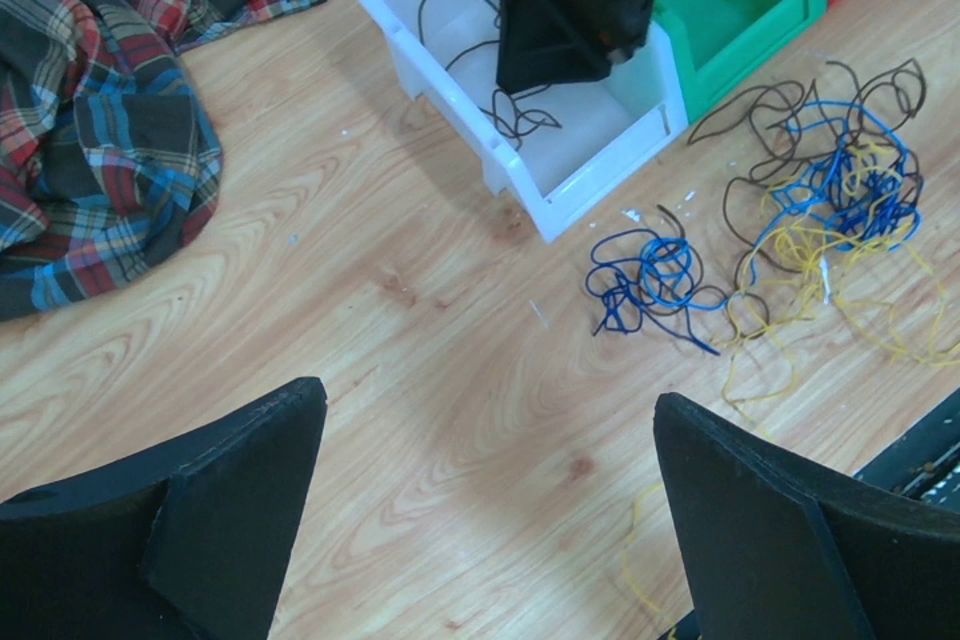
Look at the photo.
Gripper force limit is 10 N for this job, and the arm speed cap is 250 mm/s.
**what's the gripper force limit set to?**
The gripper force limit is 10 N.

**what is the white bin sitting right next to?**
a green bin

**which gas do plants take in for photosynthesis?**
carbon dioxide

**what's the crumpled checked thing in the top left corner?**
It's a piece of plaid fabric, possibly a shirt.

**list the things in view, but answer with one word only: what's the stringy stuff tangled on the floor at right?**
Cords

**How far do the fingertips need to slide left or right to match up with the plaid cloth seen at (x=48, y=174)? No need to be exact.**
About 30 cm to the left, I think.

